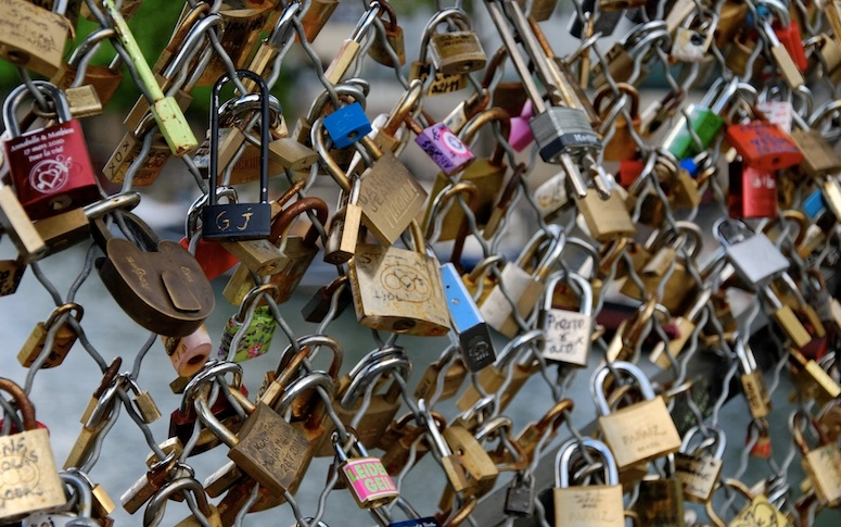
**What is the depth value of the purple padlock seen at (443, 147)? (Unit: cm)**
It's 96.0cm away.

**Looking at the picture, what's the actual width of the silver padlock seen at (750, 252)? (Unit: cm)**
My estimate is 3.3cm.

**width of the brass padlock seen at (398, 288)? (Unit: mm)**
I'd put it at 53mm.

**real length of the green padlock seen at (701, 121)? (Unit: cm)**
It's about 7.4cm long.

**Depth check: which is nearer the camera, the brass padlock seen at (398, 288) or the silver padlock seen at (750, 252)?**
The brass padlock is closest.

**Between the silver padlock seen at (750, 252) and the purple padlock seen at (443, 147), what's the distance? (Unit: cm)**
I'd say 32.2cm.

